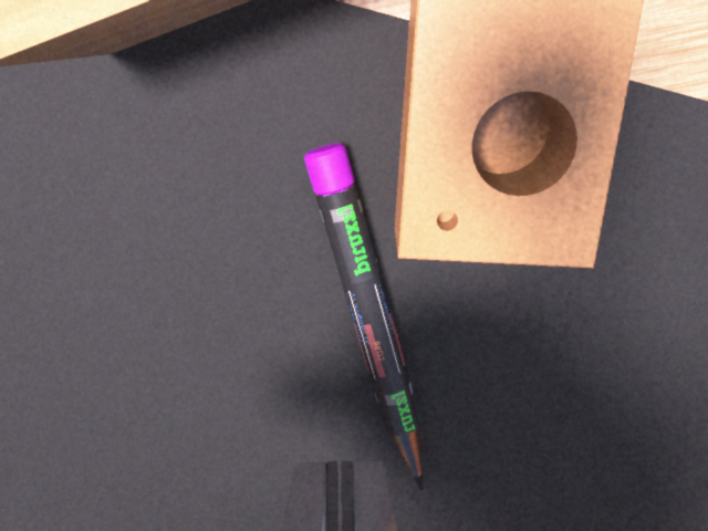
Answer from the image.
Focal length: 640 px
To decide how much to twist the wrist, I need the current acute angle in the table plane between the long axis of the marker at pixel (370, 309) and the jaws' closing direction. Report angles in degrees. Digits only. 75
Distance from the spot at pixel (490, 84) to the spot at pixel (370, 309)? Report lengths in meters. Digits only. 0.07
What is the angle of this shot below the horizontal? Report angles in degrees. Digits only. 70
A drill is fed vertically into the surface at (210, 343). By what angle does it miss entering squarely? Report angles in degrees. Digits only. 0
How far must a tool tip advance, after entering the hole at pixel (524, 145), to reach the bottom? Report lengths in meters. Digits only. 0.03
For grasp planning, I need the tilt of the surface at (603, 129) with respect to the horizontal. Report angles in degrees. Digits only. 0
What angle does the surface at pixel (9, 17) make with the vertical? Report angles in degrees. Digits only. 90
